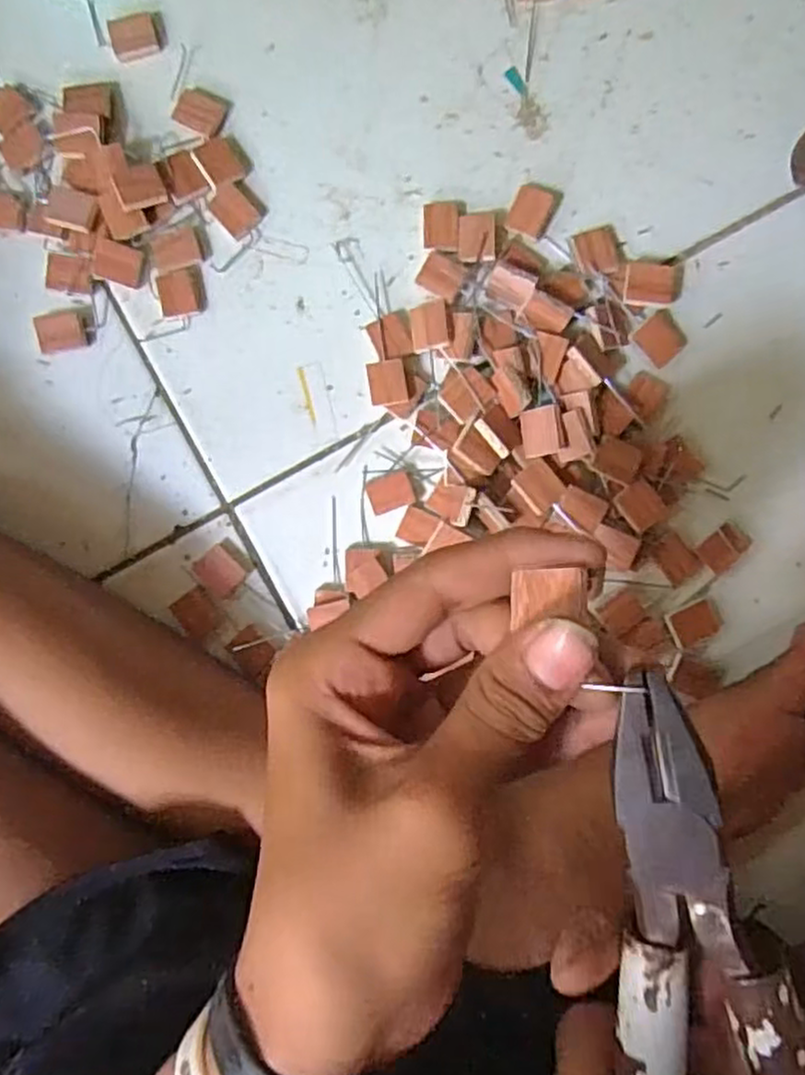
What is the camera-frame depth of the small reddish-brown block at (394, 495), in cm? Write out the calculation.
Edge pixels: (367, 498), (413, 483)
Physical size across the view ≈ 2.5 cm
Apparent size = √((413 − 367)² + (498 − 483)²) = 48 px
Focal length ≈ 730 px
Distance = focal length × physical size / apparent size = 730 × 2.5 / 48 = 38.0 cm
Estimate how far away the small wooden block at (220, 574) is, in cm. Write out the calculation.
Edge pixels: (203, 588), (240, 551)
Physical size across the view ≈ 2.8 cm
Apparent size = √((240 − 203)² + (588 − 551)²) = 52 px
Distance = focal length × physical size / apparent size = 730 × 2.8 / 52 = 39.3 cm
